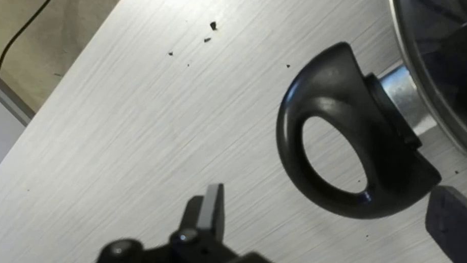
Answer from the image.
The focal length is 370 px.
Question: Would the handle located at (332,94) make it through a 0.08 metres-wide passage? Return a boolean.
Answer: True

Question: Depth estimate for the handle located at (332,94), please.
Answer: 16.1 centimetres.

